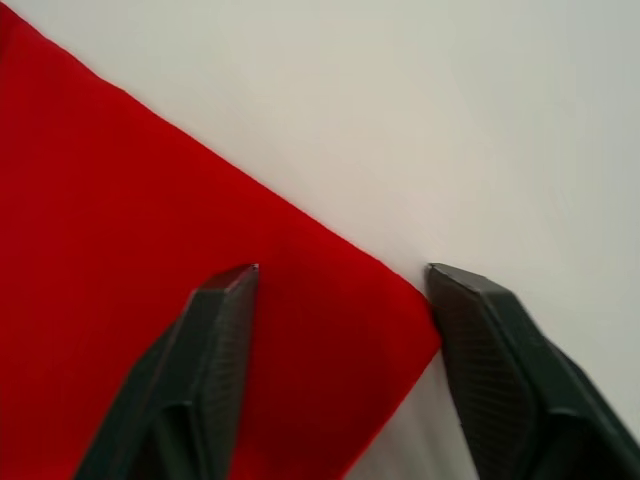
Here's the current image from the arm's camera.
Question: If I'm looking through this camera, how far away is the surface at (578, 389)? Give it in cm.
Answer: 6.1 centimetres

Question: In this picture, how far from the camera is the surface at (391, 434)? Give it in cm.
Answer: 8.7 centimetres

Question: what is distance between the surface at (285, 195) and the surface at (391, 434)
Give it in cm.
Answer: 6.5 centimetres

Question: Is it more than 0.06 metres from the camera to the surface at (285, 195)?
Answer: Yes

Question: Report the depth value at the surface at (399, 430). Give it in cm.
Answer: 8.7 centimetres

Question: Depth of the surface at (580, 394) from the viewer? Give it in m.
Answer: 0.061 metres

